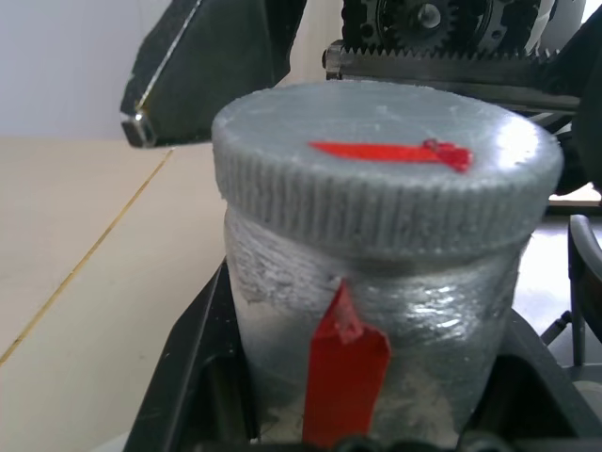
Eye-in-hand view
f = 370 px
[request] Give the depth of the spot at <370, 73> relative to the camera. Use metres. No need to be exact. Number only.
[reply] 0.11
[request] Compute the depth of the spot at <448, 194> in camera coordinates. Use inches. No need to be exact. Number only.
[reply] 2
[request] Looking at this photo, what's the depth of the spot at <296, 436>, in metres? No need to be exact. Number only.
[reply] 0.06
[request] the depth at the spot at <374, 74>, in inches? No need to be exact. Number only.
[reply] 4
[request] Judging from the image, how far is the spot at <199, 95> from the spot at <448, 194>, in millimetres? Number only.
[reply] 45
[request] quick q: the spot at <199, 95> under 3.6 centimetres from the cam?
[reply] no
